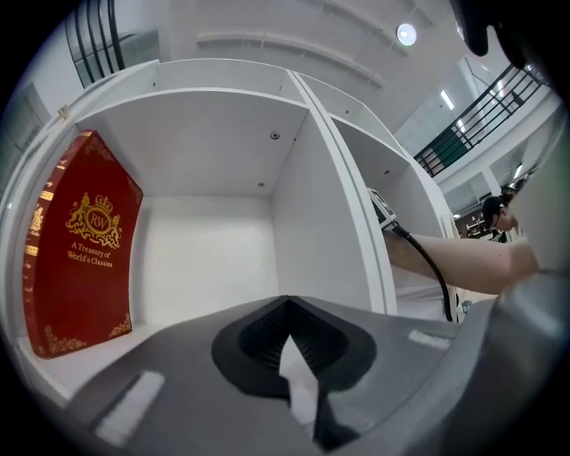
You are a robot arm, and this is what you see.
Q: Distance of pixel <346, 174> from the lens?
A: roughly 113 millimetres
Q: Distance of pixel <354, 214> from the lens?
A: roughly 98 millimetres
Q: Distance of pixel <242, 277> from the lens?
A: roughly 273 millimetres
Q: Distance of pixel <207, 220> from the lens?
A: roughly 288 millimetres
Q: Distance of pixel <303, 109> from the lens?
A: roughly 147 millimetres
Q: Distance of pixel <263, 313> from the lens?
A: roughly 73 millimetres
